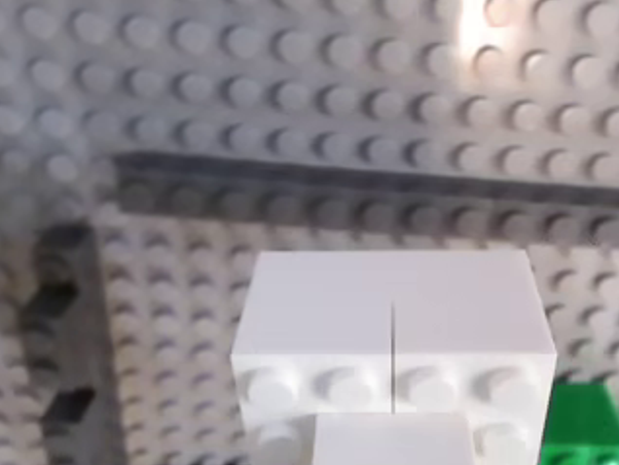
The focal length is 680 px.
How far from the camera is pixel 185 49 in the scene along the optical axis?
0.108 m

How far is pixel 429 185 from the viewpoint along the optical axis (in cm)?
11.0

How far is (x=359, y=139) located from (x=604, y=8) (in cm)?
4.1

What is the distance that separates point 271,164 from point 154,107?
0.020 metres

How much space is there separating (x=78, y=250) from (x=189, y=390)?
0.039 m

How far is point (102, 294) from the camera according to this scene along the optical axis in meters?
0.128

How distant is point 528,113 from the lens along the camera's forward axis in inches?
4.28

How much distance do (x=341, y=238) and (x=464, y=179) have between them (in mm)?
23

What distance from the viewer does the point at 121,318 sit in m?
0.131

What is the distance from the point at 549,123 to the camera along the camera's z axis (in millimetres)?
111

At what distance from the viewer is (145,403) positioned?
5.56 inches

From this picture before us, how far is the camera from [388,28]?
0.346 feet

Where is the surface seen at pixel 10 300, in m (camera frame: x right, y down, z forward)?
(-0.056, 0.013, 0.132)

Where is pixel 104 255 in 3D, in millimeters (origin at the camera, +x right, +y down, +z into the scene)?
(-37, 5, 127)

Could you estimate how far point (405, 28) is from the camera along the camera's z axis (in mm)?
105

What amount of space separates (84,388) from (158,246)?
0.032 m

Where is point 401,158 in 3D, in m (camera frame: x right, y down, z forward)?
(0.015, -0.012, 0.114)
